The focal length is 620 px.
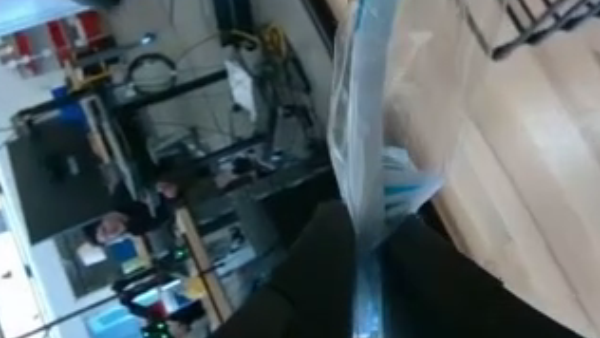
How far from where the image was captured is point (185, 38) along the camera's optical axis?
3547 mm

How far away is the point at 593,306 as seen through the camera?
0.44 meters

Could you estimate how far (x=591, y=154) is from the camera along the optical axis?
0.38 meters

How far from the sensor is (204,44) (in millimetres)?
3554

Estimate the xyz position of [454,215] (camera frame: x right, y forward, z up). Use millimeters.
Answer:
(142, 566, -42)

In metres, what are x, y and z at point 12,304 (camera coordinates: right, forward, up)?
(-1.716, 3.735, -0.805)

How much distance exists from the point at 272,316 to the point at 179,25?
3655 millimetres

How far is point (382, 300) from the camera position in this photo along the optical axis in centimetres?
9.4

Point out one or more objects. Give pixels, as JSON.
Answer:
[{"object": "wrapped toothbrush", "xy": [388, 63]}]

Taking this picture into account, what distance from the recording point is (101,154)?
10.273 ft

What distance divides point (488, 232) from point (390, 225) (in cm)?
45.4

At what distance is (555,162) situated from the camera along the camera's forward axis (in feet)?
1.37

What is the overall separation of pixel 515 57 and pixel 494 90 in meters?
0.04

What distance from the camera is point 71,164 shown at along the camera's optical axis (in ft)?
10.13
